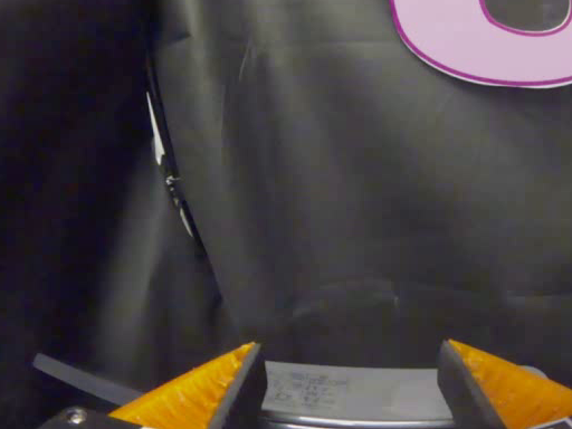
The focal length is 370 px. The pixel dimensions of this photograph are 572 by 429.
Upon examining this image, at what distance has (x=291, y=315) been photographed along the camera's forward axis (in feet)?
1.22

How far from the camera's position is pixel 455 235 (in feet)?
1.01

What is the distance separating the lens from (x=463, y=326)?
0.33 metres

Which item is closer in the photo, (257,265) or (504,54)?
(504,54)

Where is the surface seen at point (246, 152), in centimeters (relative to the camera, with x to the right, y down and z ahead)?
(-3.6, -6.2, 31.7)

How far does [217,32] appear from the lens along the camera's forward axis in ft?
0.87

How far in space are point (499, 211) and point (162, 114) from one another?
1.029 ft

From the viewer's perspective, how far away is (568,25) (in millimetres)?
178

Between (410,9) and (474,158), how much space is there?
149 mm

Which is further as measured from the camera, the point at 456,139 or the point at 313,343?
the point at 313,343

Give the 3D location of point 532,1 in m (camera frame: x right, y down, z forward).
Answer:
(0.173, -0.186, 0.181)

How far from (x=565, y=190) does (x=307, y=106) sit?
0.795 ft

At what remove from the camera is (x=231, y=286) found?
363 mm

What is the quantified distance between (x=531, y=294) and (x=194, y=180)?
0.35 meters

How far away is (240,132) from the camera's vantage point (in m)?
0.31

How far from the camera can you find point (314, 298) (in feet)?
1.20

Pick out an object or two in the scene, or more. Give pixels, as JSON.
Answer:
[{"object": "washer", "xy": [358, 416]}]
